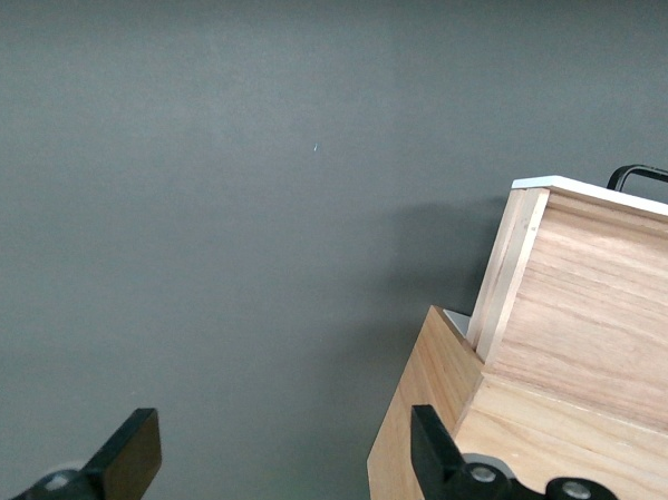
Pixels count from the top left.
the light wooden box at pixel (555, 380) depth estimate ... 46.3 cm
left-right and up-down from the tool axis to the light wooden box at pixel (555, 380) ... 27.0 cm to the right, 8.1 cm down
